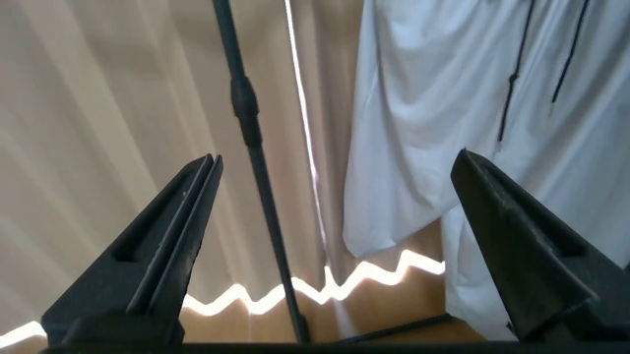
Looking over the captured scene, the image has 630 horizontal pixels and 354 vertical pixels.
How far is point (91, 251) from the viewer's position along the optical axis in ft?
2.697

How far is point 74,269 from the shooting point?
2.797 feet
